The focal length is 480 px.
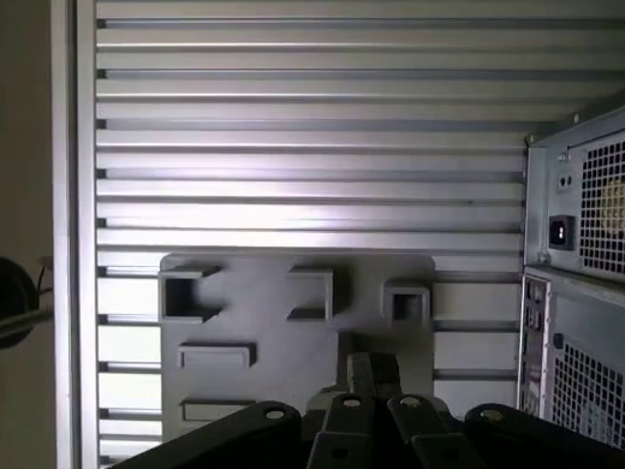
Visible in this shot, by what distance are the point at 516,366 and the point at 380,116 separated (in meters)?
0.23

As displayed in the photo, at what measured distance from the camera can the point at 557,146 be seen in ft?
1.09

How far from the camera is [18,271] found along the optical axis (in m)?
1.22

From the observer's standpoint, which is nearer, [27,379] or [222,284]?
[222,284]

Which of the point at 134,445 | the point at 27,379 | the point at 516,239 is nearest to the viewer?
the point at 516,239

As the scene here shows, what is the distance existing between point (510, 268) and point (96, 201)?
33.7cm

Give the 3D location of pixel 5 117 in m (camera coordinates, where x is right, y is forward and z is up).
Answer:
(-0.767, 1.216, 0.293)

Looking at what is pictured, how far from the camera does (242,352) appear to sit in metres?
0.37

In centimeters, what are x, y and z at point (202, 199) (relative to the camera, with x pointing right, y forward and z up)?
(-8.8, 38.6, 2.8)

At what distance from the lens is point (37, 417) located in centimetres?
122.6

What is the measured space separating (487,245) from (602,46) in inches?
6.95

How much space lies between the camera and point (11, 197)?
1225 mm

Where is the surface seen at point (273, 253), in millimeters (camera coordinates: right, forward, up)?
(-31, 381, -15)

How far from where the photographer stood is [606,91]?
355 millimetres

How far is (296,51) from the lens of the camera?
1.230 feet

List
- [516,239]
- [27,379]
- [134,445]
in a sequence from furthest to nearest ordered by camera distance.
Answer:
[27,379] > [134,445] > [516,239]

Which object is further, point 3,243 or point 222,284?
point 3,243

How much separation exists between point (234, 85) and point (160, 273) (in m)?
0.16

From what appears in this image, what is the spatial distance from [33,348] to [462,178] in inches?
48.41

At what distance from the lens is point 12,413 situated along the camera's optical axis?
123.3cm

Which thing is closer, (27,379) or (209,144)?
(209,144)

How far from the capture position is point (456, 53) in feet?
1.20

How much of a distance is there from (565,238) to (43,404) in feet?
4.33
